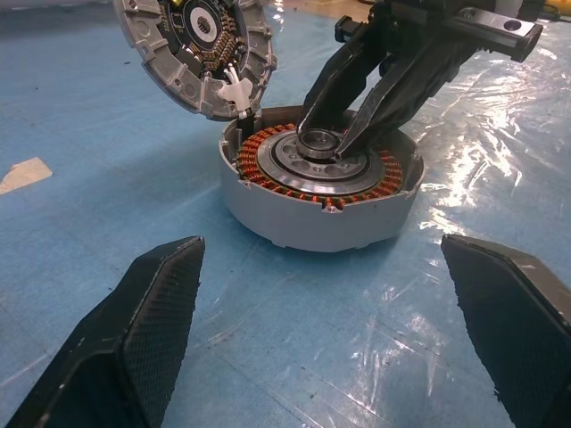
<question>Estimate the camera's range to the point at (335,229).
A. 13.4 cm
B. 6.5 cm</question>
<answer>A</answer>
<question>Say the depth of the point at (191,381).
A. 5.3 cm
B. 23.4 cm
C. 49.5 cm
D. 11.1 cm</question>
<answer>D</answer>
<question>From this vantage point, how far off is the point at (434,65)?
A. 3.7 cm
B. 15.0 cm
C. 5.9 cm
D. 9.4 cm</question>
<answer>B</answer>
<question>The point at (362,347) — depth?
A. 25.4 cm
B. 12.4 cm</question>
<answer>B</answer>
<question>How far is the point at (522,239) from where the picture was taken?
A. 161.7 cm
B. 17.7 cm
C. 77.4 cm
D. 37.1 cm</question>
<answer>B</answer>
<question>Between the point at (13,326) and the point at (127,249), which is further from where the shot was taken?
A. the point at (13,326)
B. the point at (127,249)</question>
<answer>B</answer>
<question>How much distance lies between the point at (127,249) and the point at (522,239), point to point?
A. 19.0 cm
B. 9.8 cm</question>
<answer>A</answer>
